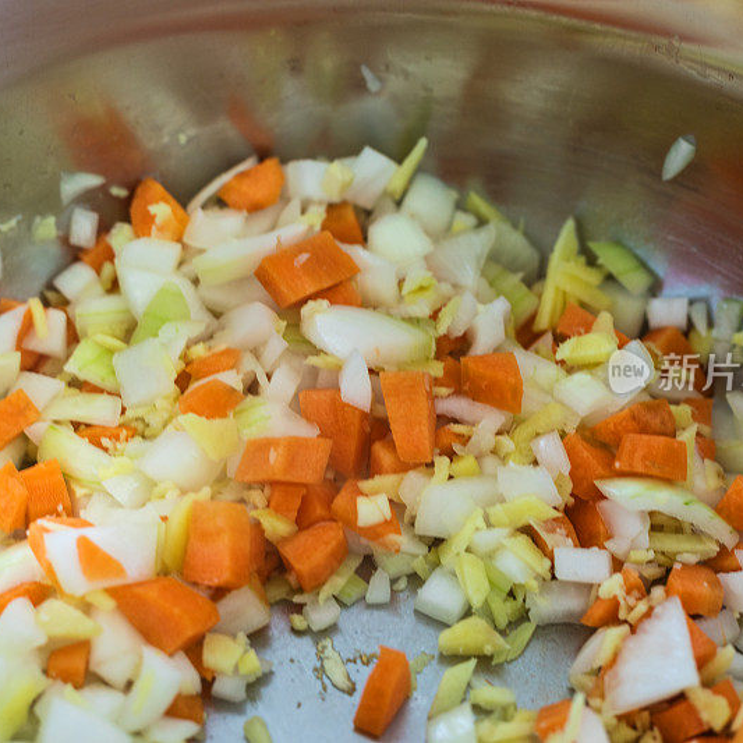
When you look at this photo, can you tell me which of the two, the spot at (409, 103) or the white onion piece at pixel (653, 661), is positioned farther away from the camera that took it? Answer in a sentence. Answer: Of the pair the spot at (409, 103) and the white onion piece at pixel (653, 661), the one farther out is the spot at (409, 103).
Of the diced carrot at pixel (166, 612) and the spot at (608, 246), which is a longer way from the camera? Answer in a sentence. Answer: Of the diced carrot at pixel (166, 612) and the spot at (608, 246), the more distant from the viewpoint is the spot at (608, 246).
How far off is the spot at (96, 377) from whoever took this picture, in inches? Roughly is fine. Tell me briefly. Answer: The scene depth at the spot at (96, 377) is 10 inches.
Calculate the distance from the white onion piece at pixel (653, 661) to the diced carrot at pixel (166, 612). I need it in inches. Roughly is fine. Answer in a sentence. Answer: The Euclidean distance from the white onion piece at pixel (653, 661) to the diced carrot at pixel (166, 612) measures 3 inches.
